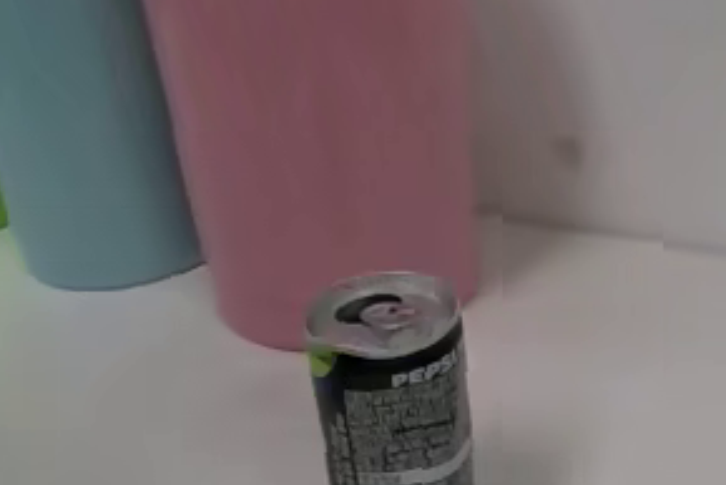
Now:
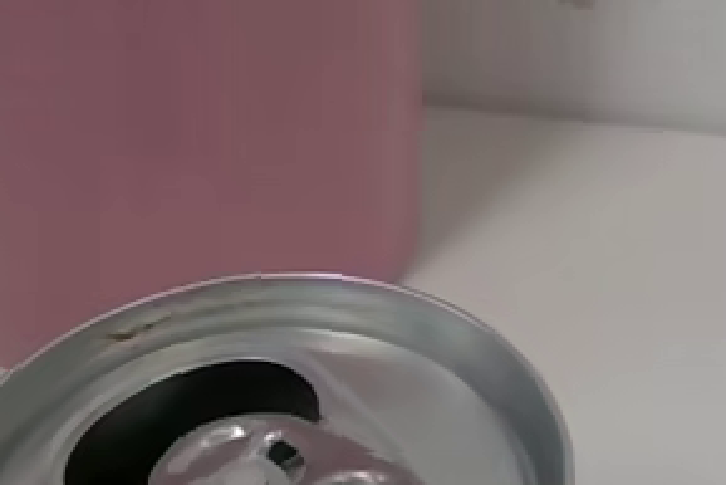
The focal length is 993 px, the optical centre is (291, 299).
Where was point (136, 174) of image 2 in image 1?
[332, 247]
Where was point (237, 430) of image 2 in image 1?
[379, 305]
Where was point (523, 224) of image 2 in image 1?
[529, 286]
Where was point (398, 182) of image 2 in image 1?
[458, 259]
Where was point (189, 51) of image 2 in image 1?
[360, 194]
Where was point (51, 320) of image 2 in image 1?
[283, 316]
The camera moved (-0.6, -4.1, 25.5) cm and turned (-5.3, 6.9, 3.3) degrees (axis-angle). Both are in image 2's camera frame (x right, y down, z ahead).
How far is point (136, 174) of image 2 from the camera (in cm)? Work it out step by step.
In image 1: (332, 247)
Lens distortion: small
With the camera's turn undone = (332, 247) rotated by (5.3, -6.9, -3.3) degrees = (206, 155)
Parallax in x = 206 - 136 = 70 px
Pixels from centre = 206 - 291 = -85 px
Depth = (focal length × move right - pixels from centre × move ahead) / parallax = (993 × (-0.6) - (-85) × 25.5) / 70 = (-595.8 - (-2167.5)) / 70 = 1571.7 / 70 = 22.5 cm
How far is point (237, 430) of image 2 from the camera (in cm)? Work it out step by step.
In image 1: (379, 305)
Lens distortion: small
With the camera's turn undone = (379, 305) rotated by (5.3, -6.9, -3.3) degrees = (257, 211)
Parallax in y = 211 - 430 = -219 px
Pixels from centre = 211 - 299 = -88 px
Depth = (focal length × move down - pixels from centre × move ahead) / parallax = (993 × (-4.1) - (-88) × 25.5) / (-219) = (-4071.3 - (-2244)) / (-219) = -1827.3 / (-219) = 8.3 cm
